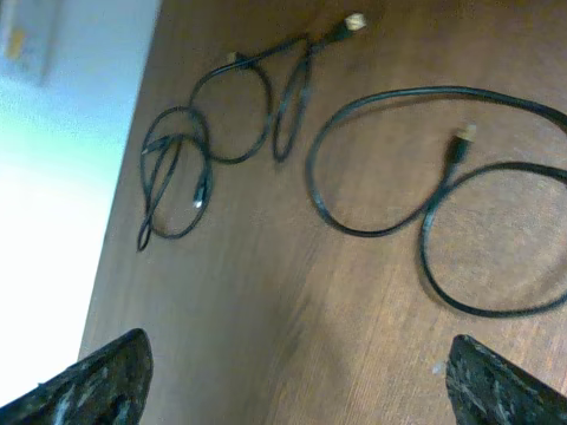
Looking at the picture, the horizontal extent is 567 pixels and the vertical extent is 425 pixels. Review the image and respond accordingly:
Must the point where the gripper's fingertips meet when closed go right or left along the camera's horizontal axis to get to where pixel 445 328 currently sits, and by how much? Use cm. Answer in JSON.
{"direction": "right", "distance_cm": 13.0}

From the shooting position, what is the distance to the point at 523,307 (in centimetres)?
27.6

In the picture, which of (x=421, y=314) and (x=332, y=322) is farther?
(x=332, y=322)

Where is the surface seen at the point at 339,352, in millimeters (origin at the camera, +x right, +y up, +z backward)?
(55, -135, -367)

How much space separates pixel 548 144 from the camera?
10.86 inches

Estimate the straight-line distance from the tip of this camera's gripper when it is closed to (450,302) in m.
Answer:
0.255

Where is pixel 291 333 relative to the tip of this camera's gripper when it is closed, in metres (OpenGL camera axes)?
(0.004, -0.093, -0.309)

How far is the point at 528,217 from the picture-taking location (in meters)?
0.279

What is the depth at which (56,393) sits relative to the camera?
6.4 cm

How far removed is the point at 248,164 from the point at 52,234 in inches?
13.73

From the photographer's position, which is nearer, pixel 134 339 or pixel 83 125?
pixel 134 339

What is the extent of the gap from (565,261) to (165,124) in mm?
522

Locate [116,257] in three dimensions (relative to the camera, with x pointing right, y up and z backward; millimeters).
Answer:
(-269, -73, -632)

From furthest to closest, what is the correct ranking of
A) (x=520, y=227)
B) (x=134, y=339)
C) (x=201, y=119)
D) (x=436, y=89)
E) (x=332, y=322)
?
1. (x=201, y=119)
2. (x=332, y=322)
3. (x=436, y=89)
4. (x=520, y=227)
5. (x=134, y=339)

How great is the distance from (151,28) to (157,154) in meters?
0.217

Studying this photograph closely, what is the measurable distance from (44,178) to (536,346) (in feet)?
2.067

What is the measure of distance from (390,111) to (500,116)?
0.316 feet

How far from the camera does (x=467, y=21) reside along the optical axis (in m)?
0.322

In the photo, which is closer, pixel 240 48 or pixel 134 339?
pixel 134 339

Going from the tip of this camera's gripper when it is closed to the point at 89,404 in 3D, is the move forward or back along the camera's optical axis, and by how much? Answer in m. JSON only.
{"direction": "back", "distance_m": 0.024}

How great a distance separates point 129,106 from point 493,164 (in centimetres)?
55.6

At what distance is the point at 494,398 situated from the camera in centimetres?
7.1

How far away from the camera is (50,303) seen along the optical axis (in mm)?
623

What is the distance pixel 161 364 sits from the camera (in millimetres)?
533

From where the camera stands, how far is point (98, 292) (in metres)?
0.654

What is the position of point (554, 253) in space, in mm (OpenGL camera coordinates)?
(197, -30, -267)

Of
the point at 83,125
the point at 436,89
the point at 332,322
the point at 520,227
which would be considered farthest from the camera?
the point at 83,125
